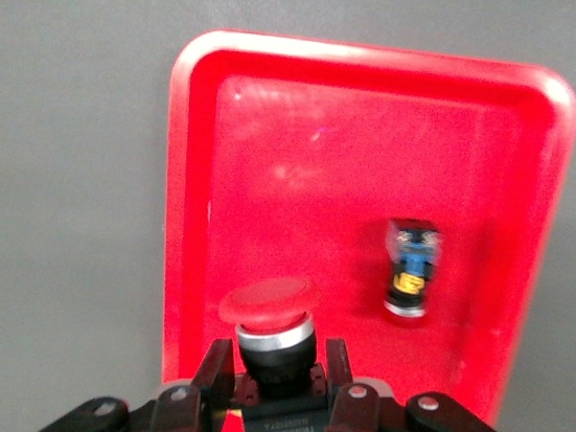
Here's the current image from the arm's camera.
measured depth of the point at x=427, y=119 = 28.5 centimeters.
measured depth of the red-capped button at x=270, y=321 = 14.4 centimeters.
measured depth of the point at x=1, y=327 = 36.4 centimeters.
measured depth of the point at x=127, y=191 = 32.3 centimeters.
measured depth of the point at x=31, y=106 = 31.5 centimeters.
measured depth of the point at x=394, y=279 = 28.1 centimeters.
